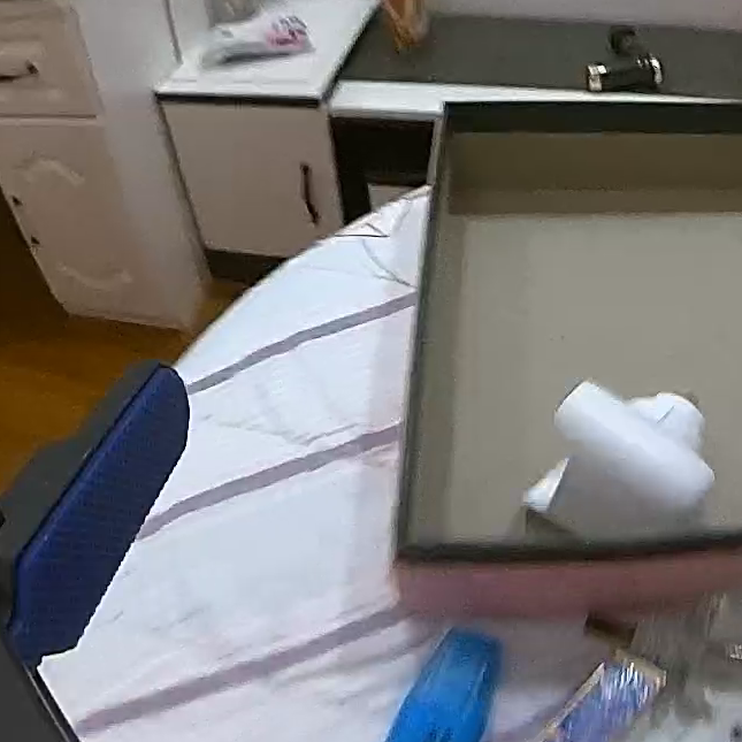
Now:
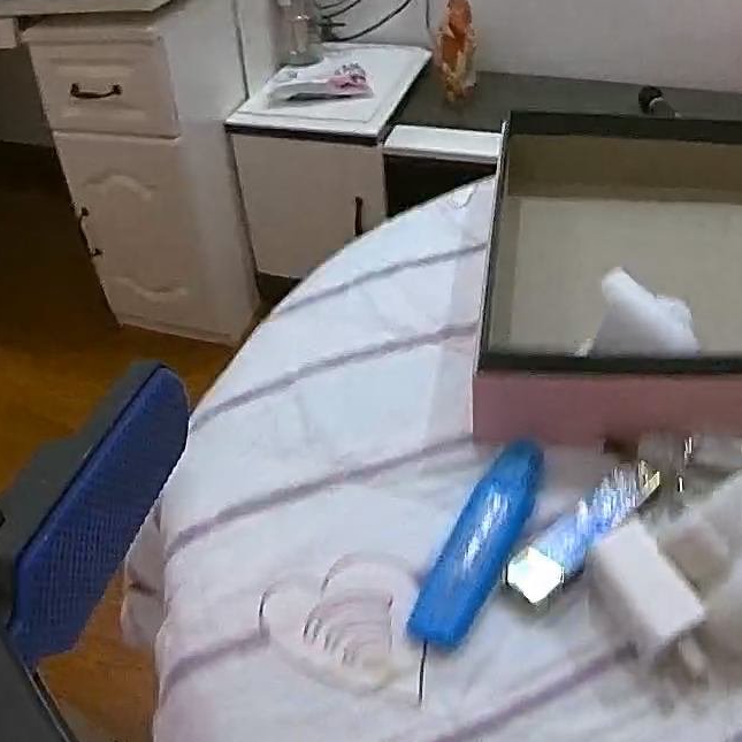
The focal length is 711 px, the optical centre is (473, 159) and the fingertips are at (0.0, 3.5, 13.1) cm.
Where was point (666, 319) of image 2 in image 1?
[660, 448]
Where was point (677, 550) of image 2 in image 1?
out of view
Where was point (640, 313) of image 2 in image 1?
[621, 449]
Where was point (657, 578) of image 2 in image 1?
out of view
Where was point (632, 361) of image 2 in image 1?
[616, 547]
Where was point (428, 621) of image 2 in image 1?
out of view
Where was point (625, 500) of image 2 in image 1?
[615, 717]
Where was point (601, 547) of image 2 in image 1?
out of view
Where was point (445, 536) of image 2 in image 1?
out of view
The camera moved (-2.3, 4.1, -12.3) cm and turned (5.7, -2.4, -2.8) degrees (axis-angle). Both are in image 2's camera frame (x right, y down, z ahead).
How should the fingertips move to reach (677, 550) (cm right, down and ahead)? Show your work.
Match in image 1: out of view, so can't triangulate
Estimated depth ~ 21.5 cm
Right of the camera ~ 7.2 cm
Down from the camera ~ 13.7 cm
Offset = (right, down, depth) - fingertips = (7.2, 13.7, 21.5) - (0.0, 3.5, 13.1) = (7.2, 10.2, 8.4) cm
Between the fingers? no
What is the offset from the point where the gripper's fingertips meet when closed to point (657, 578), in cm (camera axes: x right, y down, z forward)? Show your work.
Match in image 1: out of view, so can't triangulate
Estimated depth ~ 20.9 cm
Right of the camera ~ 6.4 cm
Down from the camera ~ 14.5 cm
Offset = (right, down, depth) - fingertips = (6.4, 14.5, 20.9) - (0.0, 3.5, 13.1) = (6.4, 11.0, 7.8) cm
Between the fingers? no
